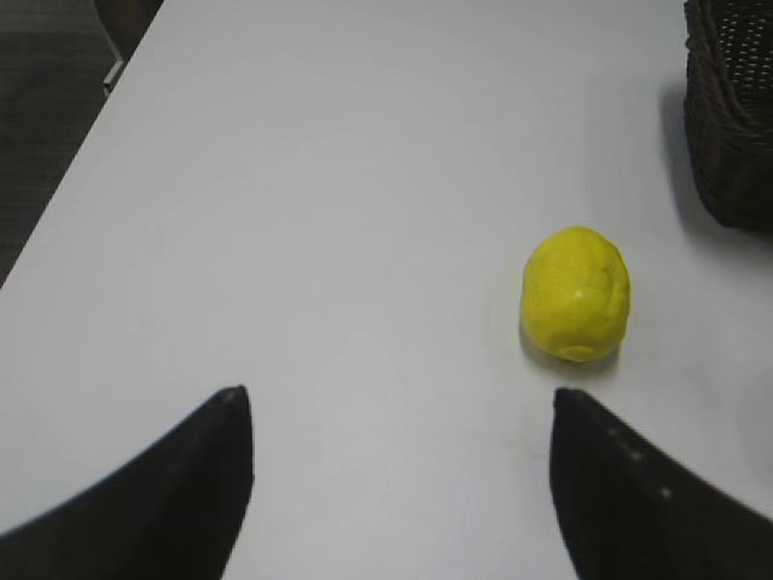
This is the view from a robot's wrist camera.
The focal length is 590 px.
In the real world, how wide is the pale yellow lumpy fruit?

Probably around 6.2 cm.

